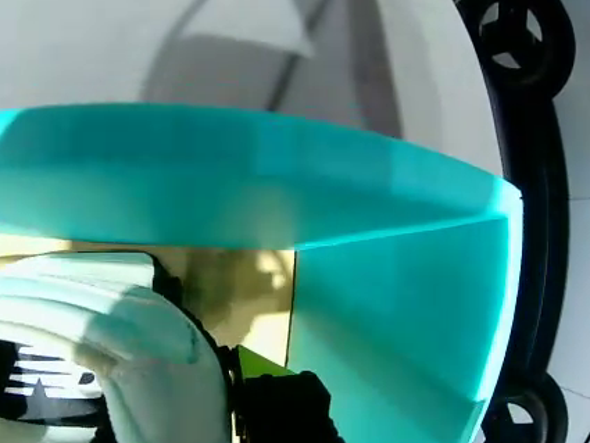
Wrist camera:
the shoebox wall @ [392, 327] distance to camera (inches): 3.7
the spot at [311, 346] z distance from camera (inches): 5.8
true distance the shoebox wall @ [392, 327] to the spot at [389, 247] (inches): 1.1
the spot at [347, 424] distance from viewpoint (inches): 4.1
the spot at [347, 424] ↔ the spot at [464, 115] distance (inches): 12.1
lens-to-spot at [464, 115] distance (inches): 10.6
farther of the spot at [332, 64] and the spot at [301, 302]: spot at [332, 64]
